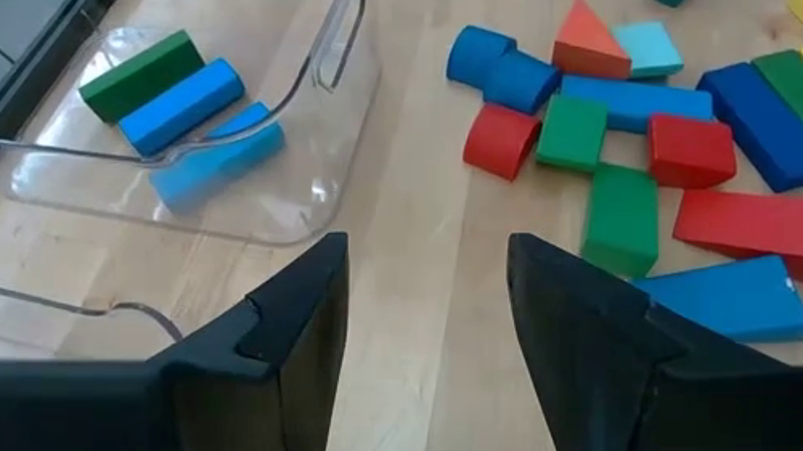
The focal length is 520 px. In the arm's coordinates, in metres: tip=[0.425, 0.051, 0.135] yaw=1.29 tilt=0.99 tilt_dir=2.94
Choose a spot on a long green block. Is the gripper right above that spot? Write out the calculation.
Long green block: at (127, 87)
Spot straight below the gripper: (445, 411)
Offset right in the picture ≈ -0.181 m
Offset up in the picture ≈ 0.185 m
Picture right, in the arm's axes = (cos(yaw), sin(yaw)) = (cos(1.29), sin(1.29)) = (0.277, 0.961)
Picture up, in the arm's axes = (-sin(yaw), cos(yaw)) = (-0.961, 0.277)
Move = offset right × picture right + offset up × picture up = -0.181 × (0.277, 0.961) + 0.185 × (-0.961, 0.277) = (-0.228, -0.123) m
Goal = tip + move = (0.425, 0.051) + (-0.228, -0.123) = (0.197, -0.072) m
Length of the move = √((-0.228)² + (-0.123)²) = 0.259 m
Lined up (within 0.02 m)? 0.259 ≥ 0.02, so no
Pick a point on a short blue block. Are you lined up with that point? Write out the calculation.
Short blue block: at (209, 89)
Spot straight below the gripper: (445, 411)
Offset right in the picture ≈ -0.127 m
Offset up in the picture ≈ 0.177 m
Picture right, in the arm's axes = (cos(yaw), sin(yaw)) = (cos(1.29), sin(1.29)) = (0.277, 0.961)
Picture up, in the arm's axes = (-sin(yaw), cos(yaw)) = (-0.961, 0.277)
Move = offset right × picture right + offset up × picture up = -0.127 × (0.277, 0.961) + 0.177 × (-0.961, 0.277) = (-0.205, -0.073) m
Goal = tip + move = (0.425, 0.051) + (-0.205, -0.073) = (0.220, -0.022) m
Length of the move = √((-0.205)² + (-0.073)²) = 0.218 m
Lined up (within 0.02 m)? 0.218 ≥ 0.02, so no
